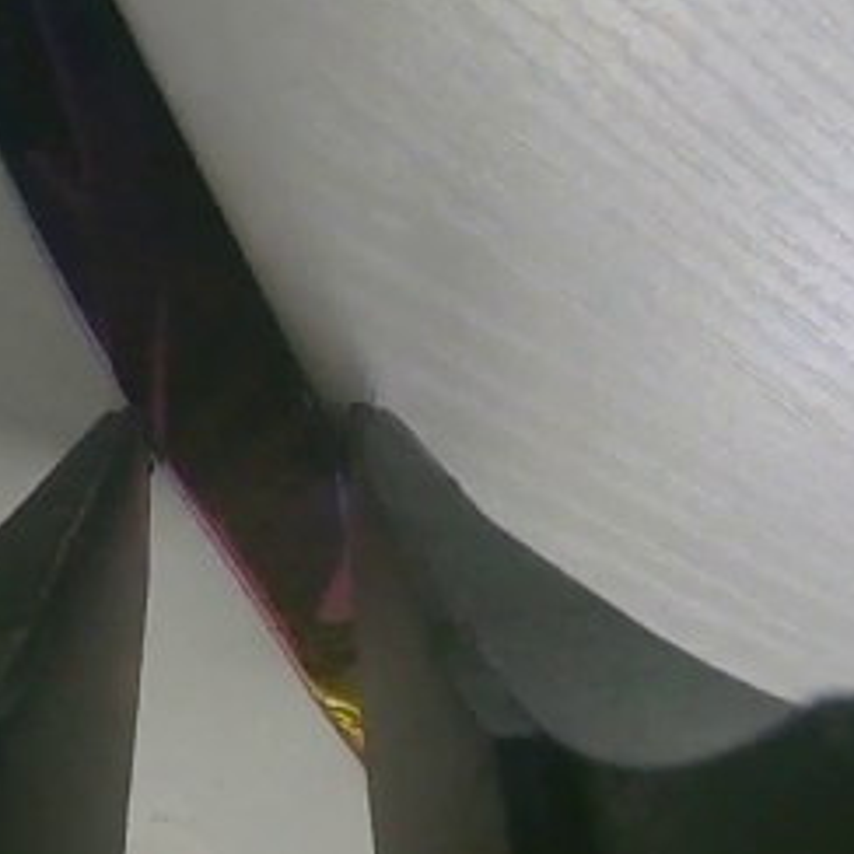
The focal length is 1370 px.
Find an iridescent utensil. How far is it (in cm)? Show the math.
Position in the image: (117, 194)
Edges: (72, 293), (222, 218)
Apparent span = √((222 - 72)² + (293 - 218)²) = 168 px
Real span ≈ 1.7 cm
Distance = focal length × real span / apparent span = 1370 × 1.7 / 168 = 13.9 cm
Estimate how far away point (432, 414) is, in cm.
14.9
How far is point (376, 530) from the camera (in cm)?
11.5
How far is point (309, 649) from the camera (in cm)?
16.6
